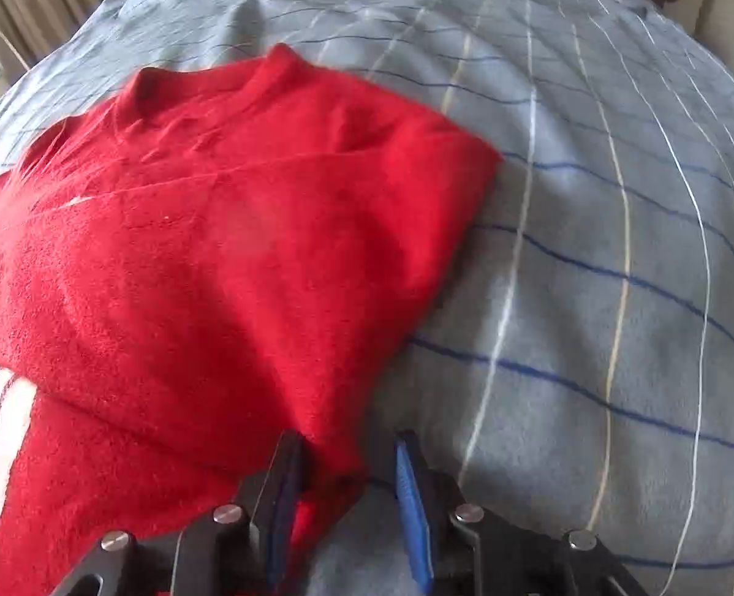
camera range gap point column 573, row 241 over point column 540, row 380: 2 centimeters
point column 393, row 397 z-depth: 11 centimeters
point column 591, row 382 z-depth: 11 centimeters
point column 165, row 527 range from camera: 9 centimeters
point column 600, row 238 z-depth: 13 centimeters
camera depth of point column 578, row 102: 19 centimeters
estimated 3D distance, point column 573, row 241 to point column 578, row 102: 13 centimeters
